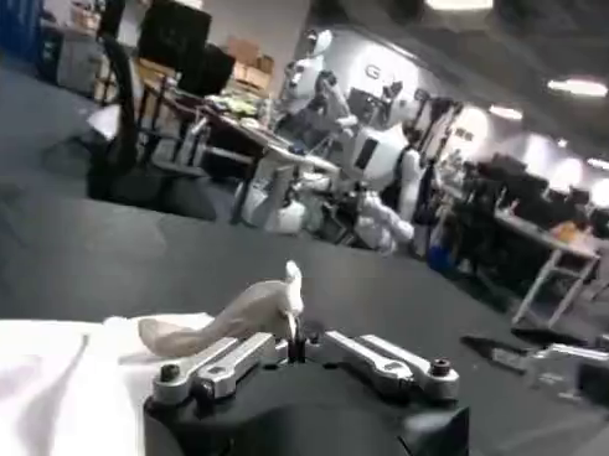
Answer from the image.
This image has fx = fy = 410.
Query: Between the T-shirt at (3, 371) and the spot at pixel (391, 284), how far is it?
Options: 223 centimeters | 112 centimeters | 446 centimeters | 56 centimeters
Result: 56 centimeters
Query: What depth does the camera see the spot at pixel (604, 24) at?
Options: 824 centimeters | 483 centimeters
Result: 483 centimeters
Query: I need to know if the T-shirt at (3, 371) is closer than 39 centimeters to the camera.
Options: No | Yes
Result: Yes
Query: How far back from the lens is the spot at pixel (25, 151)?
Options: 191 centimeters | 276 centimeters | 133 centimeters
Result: 276 centimeters
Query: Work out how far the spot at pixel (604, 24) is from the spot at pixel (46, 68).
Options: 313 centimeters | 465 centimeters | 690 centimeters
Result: 690 centimeters
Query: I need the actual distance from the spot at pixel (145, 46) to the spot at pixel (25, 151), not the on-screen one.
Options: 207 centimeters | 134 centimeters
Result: 134 centimeters
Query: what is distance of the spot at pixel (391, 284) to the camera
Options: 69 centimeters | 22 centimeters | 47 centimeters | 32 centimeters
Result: 69 centimeters
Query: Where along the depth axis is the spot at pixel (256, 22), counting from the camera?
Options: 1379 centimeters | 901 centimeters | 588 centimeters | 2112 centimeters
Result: 588 centimeters
